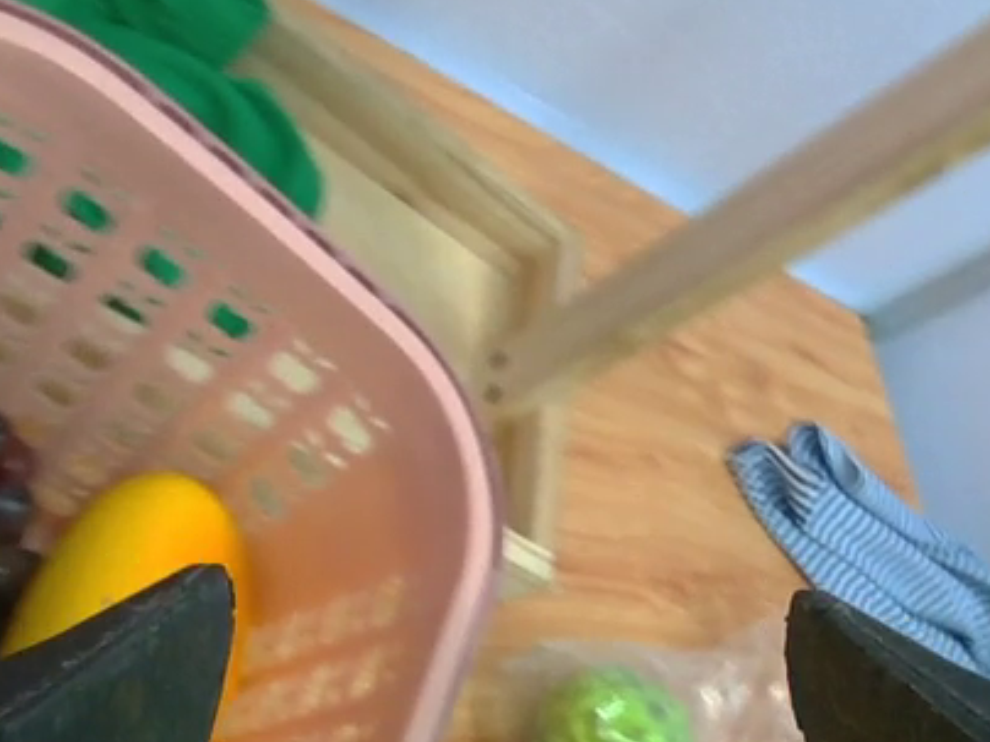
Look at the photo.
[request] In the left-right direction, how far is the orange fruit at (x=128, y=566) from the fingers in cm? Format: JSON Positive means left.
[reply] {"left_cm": 10.3}
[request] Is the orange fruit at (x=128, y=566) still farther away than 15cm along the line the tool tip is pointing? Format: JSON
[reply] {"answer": false}
